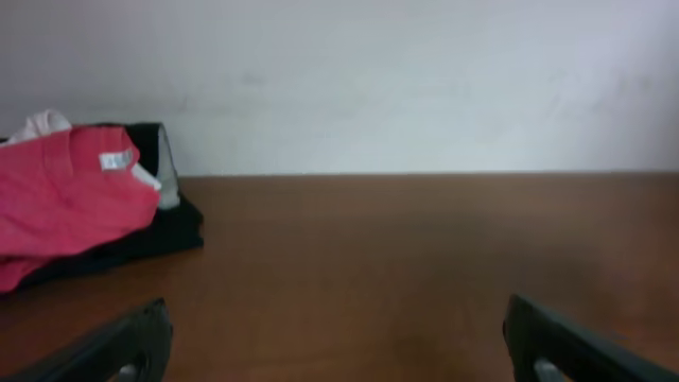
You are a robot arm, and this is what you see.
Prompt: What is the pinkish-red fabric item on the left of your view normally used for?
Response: Wearing as clothing

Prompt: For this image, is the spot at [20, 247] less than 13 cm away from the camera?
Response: No.

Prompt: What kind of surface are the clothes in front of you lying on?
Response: A brown wooden surface

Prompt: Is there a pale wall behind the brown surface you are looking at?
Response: Yes, there is

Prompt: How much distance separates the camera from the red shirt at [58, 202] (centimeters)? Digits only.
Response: 34.3

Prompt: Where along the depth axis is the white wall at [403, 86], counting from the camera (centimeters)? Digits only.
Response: 59.7

